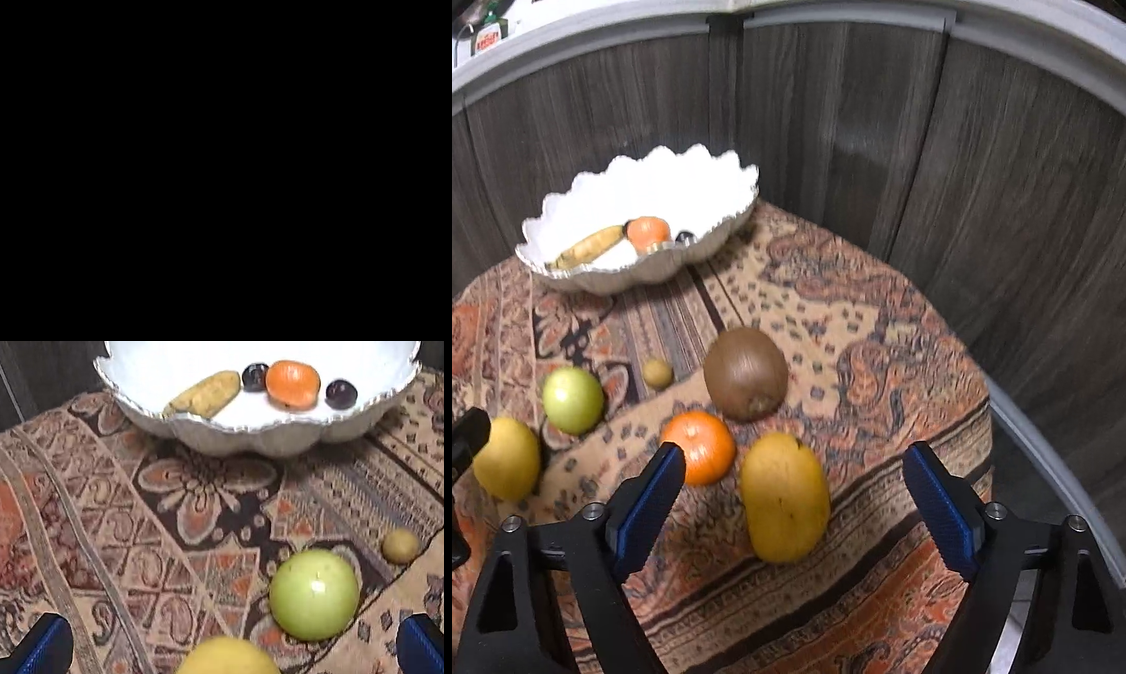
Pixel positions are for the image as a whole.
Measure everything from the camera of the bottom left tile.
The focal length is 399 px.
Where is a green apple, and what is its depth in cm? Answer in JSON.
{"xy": [314, 594], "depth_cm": 18.9}
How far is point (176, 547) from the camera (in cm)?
25.7
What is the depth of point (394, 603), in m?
0.219
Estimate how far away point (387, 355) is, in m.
0.334
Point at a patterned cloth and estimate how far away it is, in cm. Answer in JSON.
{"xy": [85, 517], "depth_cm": 27.9}
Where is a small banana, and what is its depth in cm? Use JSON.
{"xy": [203, 393], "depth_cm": 31.9}
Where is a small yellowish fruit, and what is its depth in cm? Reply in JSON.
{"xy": [401, 545], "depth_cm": 22.7}
